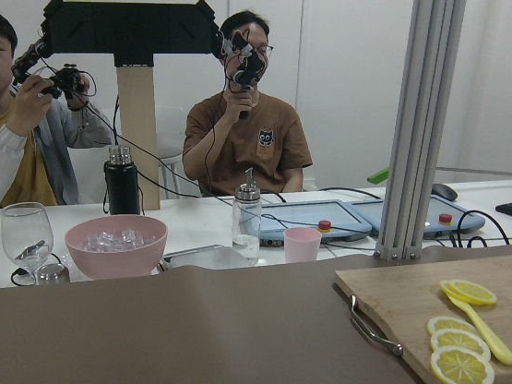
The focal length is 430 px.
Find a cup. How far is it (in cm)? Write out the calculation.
Location: (302, 240)
Opposite edges: (284, 245), (319, 245)
Size in pixels = 319 - 284 = 35 px
True size ~ 6.8 cm
Depth = focal length * true size / size in pixels = 430 * 6.8 / 35 = 83.5 cm
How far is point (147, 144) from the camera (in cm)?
117.8
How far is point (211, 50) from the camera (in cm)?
112.3
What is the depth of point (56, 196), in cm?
147.4
